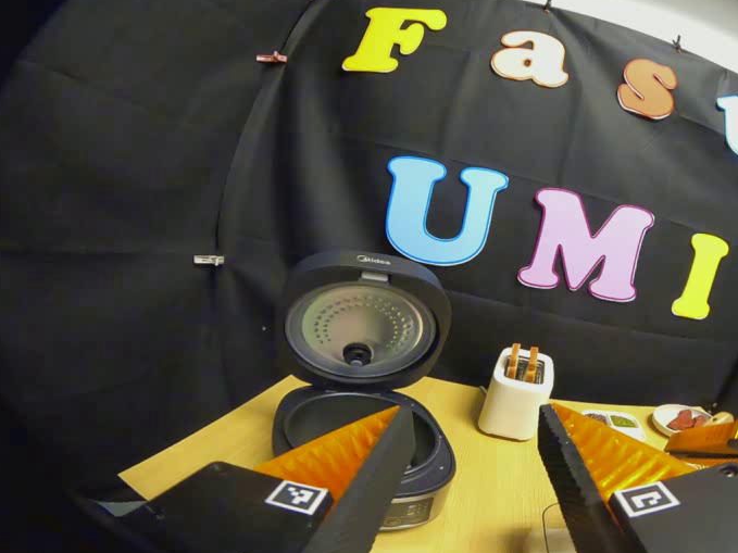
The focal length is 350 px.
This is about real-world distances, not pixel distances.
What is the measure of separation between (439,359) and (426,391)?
165mm

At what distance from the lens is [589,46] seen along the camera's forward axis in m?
0.698

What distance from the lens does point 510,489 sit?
18.12 inches

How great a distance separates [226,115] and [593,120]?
43.02 inches

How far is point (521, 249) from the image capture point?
86.9 centimetres

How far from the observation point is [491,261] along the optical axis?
897 mm

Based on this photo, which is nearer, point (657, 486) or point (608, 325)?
point (657, 486)

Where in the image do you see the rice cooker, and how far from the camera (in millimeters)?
(366, 322), 478 millimeters

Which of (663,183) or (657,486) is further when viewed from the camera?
(663,183)

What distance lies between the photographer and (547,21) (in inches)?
29.04

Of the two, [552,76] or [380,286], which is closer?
[380,286]

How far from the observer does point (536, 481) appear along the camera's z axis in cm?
47.3

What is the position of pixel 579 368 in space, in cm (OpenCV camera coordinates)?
(58.4, 32.2, 85.6)

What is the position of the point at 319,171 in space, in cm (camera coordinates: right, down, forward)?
(-16.3, -34.1, 99.7)

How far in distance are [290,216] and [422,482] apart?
35.10 inches

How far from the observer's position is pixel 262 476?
88mm

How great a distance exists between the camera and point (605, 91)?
0.719 m

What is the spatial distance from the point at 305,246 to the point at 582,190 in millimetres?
805
